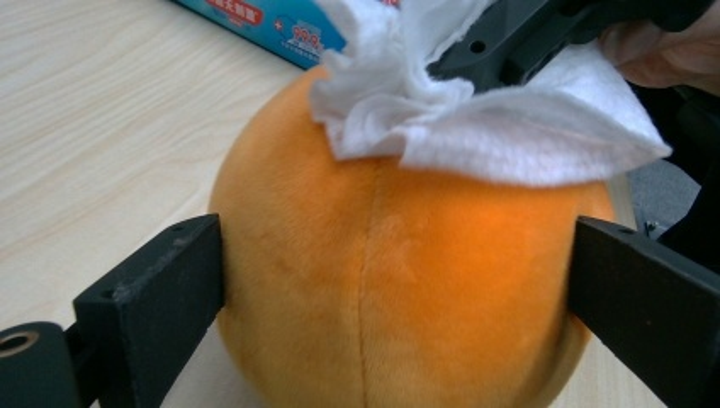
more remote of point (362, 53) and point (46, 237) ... point (46, 237)
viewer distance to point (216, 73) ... 247 mm
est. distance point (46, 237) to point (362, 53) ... 156 mm
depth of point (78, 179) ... 169 mm
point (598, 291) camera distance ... 77 mm
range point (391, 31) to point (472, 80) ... 21 mm
